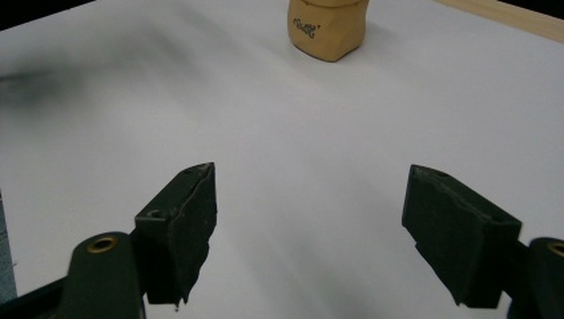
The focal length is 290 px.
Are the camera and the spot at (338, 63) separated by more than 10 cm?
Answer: yes
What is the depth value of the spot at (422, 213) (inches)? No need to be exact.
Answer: 4 in, roughly.
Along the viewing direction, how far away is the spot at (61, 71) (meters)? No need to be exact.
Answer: 0.35 m or so.
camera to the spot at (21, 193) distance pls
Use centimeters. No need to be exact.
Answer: Maybe 23 cm.
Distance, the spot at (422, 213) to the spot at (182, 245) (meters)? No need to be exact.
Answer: The distance is about 0.07 m.
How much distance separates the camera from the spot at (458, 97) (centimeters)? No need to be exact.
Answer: Depth: 26 cm.
